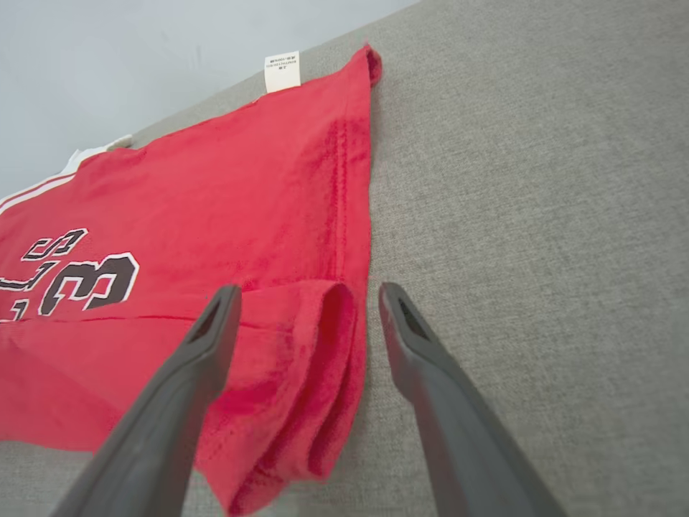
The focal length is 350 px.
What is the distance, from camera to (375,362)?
0.128 meters

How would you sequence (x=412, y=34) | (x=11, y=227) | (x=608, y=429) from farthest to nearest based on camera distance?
1. (x=11, y=227)
2. (x=412, y=34)
3. (x=608, y=429)

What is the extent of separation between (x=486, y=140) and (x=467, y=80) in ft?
0.180

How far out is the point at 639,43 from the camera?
180 mm

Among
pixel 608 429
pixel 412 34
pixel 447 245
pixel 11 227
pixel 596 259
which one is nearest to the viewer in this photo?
pixel 608 429

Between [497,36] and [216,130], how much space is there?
19.5cm

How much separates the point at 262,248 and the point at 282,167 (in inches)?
2.11

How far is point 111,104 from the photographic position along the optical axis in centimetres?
52.0

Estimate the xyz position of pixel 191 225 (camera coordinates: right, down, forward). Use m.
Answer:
(-0.091, -0.020, 0.206)

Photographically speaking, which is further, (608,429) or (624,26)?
(624,26)

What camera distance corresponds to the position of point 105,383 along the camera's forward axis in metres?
0.142

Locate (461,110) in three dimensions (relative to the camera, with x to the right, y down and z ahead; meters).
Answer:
(0.061, -0.076, 0.190)

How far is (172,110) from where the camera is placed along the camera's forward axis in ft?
1.751

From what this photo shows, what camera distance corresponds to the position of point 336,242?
0.521 ft

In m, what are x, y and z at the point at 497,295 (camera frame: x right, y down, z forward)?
(0.055, 0.013, 0.127)

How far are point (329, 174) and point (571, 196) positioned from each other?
10.4cm

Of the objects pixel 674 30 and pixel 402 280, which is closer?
pixel 402 280

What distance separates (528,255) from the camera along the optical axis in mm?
131

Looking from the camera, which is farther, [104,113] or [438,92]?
[104,113]

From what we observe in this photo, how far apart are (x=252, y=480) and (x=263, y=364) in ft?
0.125

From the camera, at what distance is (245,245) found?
179mm

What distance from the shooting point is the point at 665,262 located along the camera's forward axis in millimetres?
114

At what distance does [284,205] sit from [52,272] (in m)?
0.180
